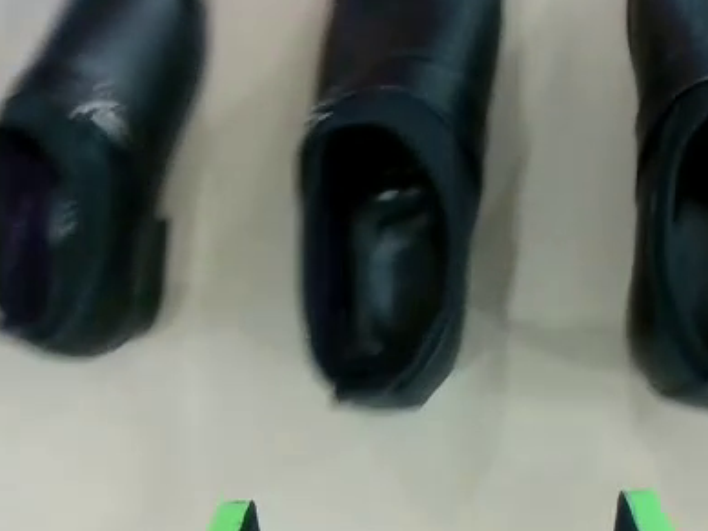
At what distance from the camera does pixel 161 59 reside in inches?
13.16

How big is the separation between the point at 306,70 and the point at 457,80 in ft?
0.387

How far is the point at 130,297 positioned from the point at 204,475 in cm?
11.9

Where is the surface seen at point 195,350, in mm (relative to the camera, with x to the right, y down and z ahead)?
(-93, 48, 377)

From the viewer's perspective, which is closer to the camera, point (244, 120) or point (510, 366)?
point (510, 366)

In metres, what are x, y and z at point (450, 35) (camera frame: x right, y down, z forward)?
(0.039, -0.099, 0.271)

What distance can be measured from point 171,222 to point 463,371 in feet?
0.608

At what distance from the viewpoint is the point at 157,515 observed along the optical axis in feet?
1.281

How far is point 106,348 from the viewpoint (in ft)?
1.126

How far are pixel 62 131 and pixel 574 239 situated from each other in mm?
257

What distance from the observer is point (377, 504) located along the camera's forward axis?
0.353 m

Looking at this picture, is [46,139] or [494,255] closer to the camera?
[46,139]

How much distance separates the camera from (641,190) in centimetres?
25.9

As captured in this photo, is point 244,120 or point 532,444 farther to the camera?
point 244,120

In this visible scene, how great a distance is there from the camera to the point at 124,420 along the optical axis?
15.45 inches

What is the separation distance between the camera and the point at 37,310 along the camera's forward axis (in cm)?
31.0

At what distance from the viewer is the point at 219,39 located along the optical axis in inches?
14.39
